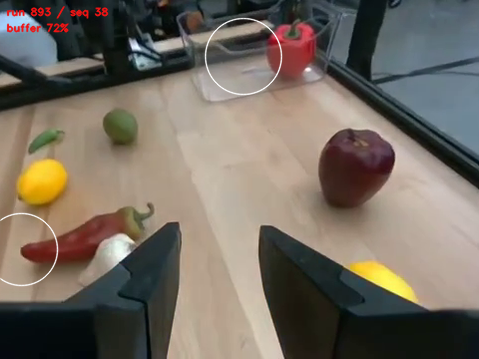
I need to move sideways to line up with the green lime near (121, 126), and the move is 11.8 centimeters to the left.
